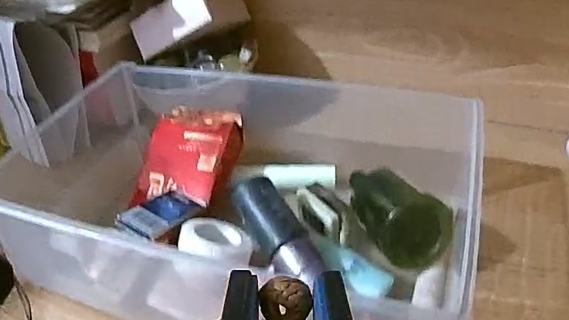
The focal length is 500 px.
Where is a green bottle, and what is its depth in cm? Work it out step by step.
Pixel: (410, 225)
Opposite edges: (376, 247), (413, 188)
Size in pixels = √((413 - 376)² + (247 - 188)²) = 70 px
True size ≈ 3.5 cm
Distance from the camera = focal length × true size / size in pixels = 500 × 3.5 / 70 = 25.0 cm
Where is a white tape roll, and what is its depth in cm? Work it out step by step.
Pixel: (213, 239)
Opposite edges: (180, 231), (253, 247)
Size in pixels = √((253 - 180)² + (247 - 231)²) = 75 px
True size ≈ 4.0 cm
Distance from the camera = focal length × true size / size in pixels = 500 × 4.0 / 75 = 26.7 cm
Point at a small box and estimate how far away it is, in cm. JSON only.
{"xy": [200, 10], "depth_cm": 35.9}
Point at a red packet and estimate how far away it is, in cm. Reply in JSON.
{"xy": [196, 148], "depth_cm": 31.8}
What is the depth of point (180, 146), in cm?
32.1
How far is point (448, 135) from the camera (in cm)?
29.3
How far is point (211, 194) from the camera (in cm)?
30.4
